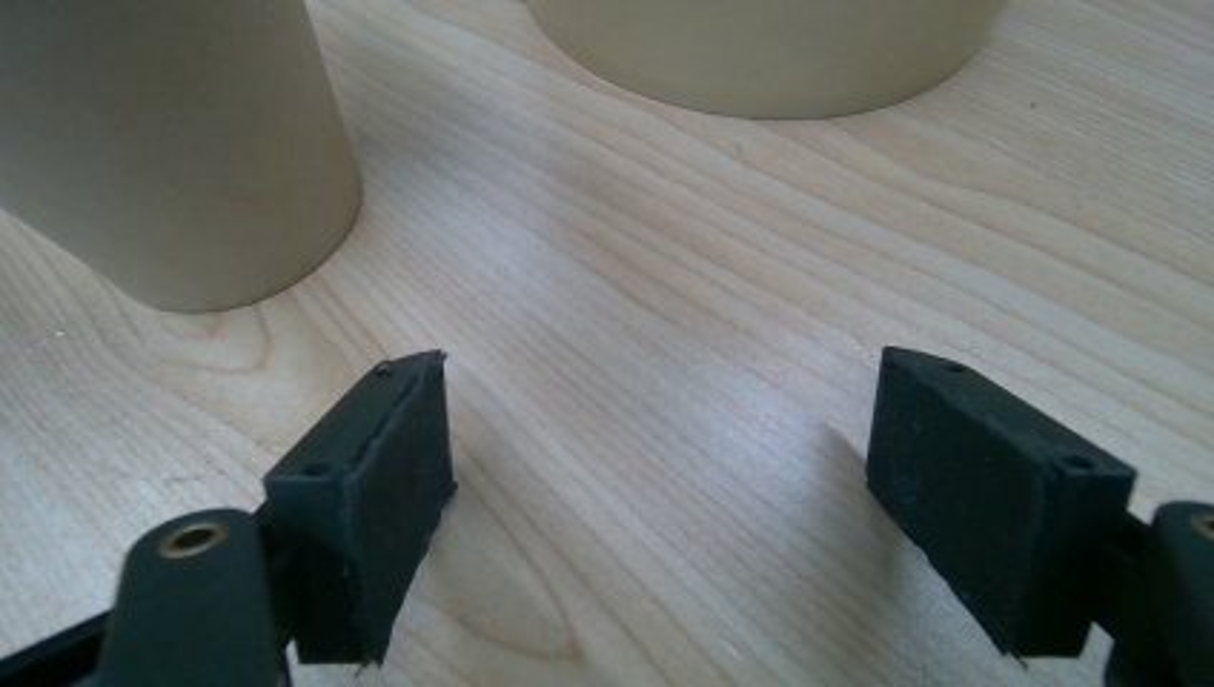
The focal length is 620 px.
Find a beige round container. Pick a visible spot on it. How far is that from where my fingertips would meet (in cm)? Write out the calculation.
Where the fingertips would meet: pixel (654, 391), depth ≈ 11.2 cm
Beige round container: pixel (748, 58), depth ≈ 13.3 cm
Ahead = object depth - fingertip depth = 13.3 - 11.2 = 2.1 cm
Right of the fingertips ≈ 2.2 cm
Down from the fingertips ≈ -7.0 cm
Straight-line distance = √(ahead² + right² + down²) = √(2.1² + 2.2² + (-7.0)²) = 7.6 cm
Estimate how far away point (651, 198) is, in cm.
13.5
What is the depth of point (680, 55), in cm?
13.7
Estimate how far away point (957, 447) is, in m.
0.072
